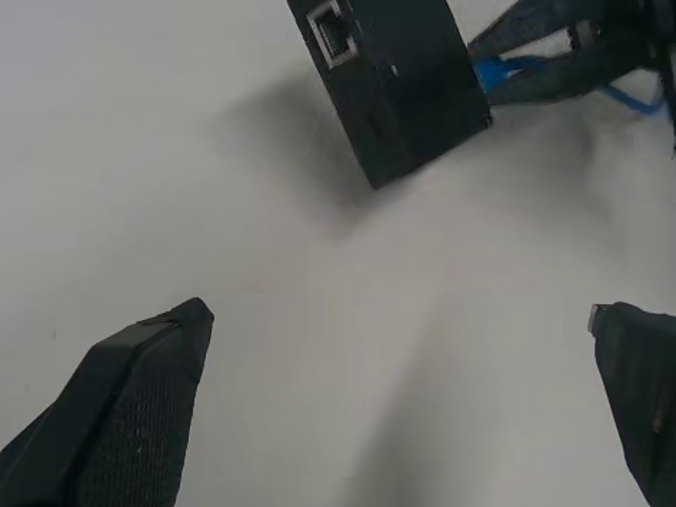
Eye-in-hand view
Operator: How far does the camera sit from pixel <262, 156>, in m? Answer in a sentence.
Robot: Pixel <262, 156> has a depth from the camera of 0.169 meters.
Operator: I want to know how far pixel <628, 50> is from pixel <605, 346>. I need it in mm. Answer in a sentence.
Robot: Taking depth into account, pixel <628, 50> and pixel <605, 346> are 148 millimeters apart.
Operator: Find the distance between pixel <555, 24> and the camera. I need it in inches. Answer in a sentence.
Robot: In this image, the depth of pixel <555, 24> is roughly 7.5 inches.
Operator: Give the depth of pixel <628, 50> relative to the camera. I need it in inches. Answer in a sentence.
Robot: Pixel <628, 50> has a depth from the camera of 7.8 inches.
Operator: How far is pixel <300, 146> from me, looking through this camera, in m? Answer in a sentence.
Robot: Pixel <300, 146> is at a depth of 0.178 meters.
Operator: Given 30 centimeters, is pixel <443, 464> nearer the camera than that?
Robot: Yes
